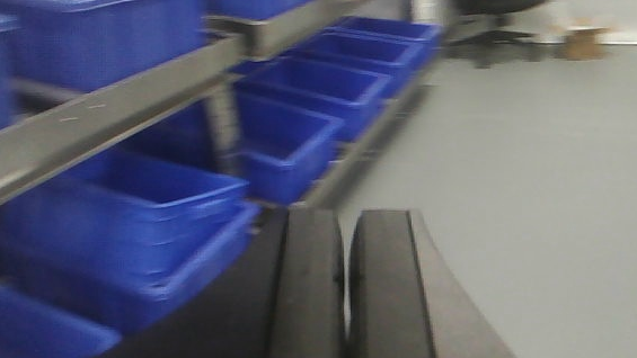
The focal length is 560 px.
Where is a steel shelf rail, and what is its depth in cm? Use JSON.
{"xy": [27, 153], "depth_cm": 84.6}
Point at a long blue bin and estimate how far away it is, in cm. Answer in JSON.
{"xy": [280, 166], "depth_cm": 153.9}
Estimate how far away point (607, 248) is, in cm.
165.7
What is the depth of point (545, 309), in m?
1.44
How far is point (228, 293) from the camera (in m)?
0.09
